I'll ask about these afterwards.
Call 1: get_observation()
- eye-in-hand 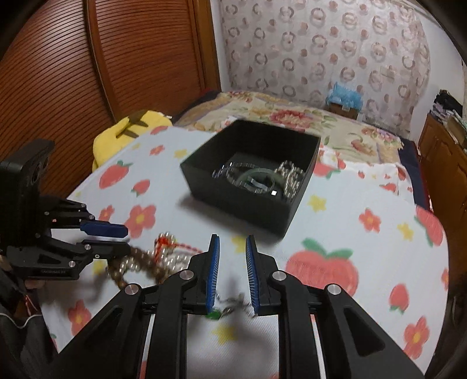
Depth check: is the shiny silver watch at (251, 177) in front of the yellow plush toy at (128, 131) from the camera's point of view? Yes.
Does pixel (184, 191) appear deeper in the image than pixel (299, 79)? No.
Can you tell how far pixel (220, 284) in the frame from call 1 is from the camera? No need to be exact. 157 millimeters.
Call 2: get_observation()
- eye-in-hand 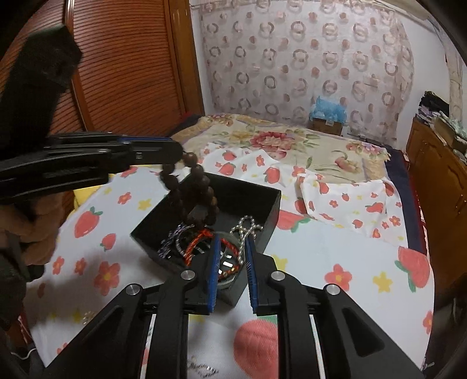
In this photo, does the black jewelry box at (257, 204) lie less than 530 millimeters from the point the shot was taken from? Yes.
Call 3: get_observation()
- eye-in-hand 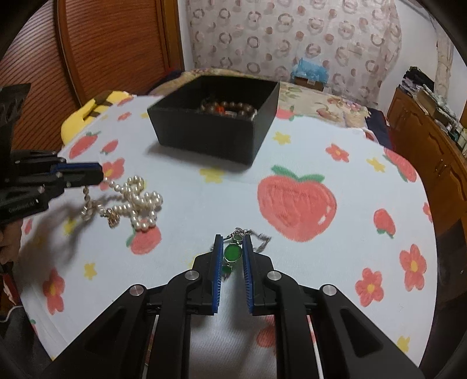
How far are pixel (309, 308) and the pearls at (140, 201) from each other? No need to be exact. 153 millimeters.
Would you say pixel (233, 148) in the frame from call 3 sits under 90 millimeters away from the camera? No.
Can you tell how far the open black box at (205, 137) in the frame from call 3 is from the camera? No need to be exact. 179 millimeters.
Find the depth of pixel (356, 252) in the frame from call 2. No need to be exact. 182 millimeters.
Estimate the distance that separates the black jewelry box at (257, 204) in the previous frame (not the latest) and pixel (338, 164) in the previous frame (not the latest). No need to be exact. 804 millimeters.
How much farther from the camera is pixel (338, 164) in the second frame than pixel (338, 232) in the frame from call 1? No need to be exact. 633 millimeters.
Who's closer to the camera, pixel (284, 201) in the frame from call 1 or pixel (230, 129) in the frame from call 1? Pixel (284, 201) in the frame from call 1.
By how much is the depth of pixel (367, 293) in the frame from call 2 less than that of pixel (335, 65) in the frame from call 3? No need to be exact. 1102 millimeters.
